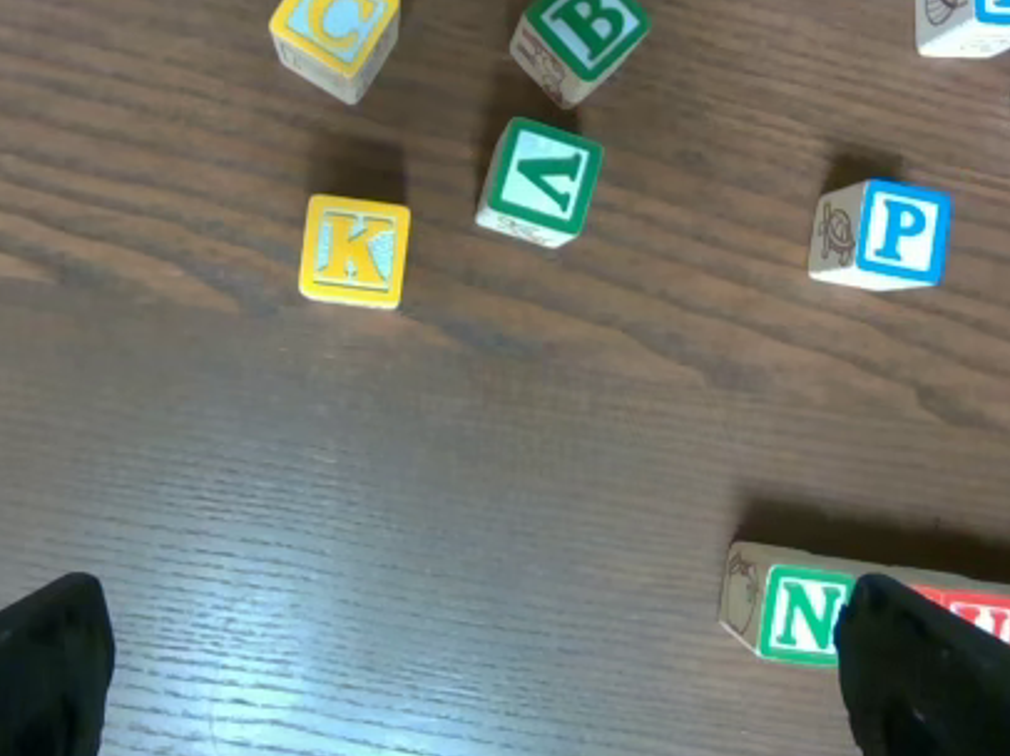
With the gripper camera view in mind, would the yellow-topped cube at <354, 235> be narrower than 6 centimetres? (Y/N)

Y.

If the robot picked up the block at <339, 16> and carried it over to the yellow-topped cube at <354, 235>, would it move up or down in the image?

Down.

